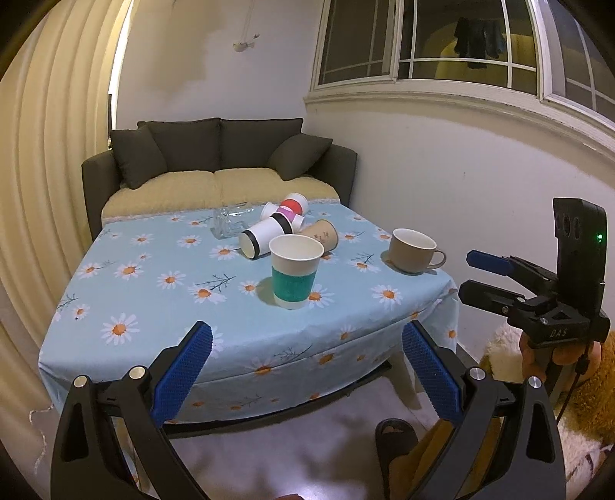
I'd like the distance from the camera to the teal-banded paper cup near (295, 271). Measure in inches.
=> 12 inches
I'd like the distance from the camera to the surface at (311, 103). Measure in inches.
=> 58 inches
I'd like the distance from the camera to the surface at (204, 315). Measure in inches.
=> 12 inches
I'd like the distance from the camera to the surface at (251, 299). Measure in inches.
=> 14 inches
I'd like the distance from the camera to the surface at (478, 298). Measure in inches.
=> 5 inches
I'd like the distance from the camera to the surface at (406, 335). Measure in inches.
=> 4 inches
